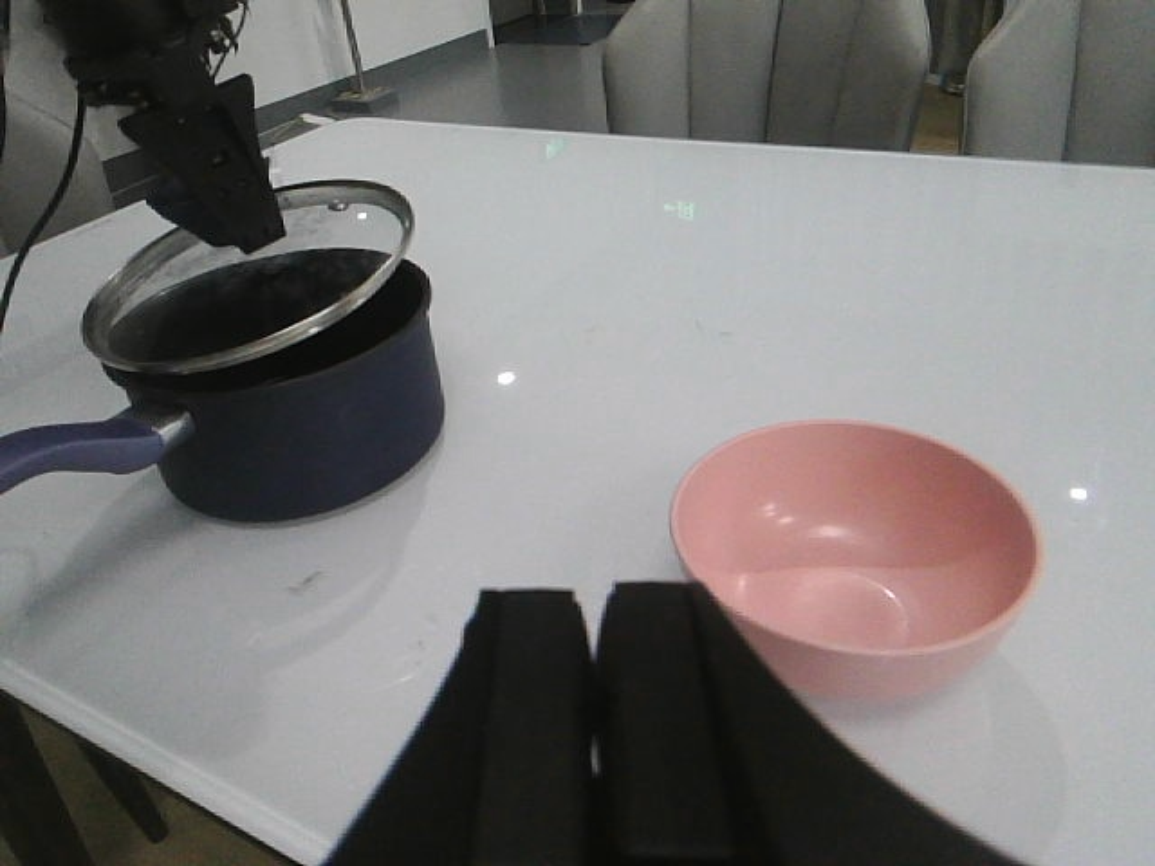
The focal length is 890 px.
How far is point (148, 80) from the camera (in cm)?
34.6
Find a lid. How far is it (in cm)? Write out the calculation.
Position in the image: (147, 316)
Opposite edges: (87, 344), (412, 217)
Size in pixels = sqrt((412 - 87)**2 + (344 - 217)**2) = 349 px
Physical size ~ 17.0 cm
Distance from the camera = focal length * physical size / size in pixels = 890 * 17.0 / 349 = 43.4 cm
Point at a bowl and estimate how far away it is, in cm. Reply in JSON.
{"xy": [868, 558], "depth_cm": 38.5}
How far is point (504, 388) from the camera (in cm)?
56.0
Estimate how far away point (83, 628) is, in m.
0.41
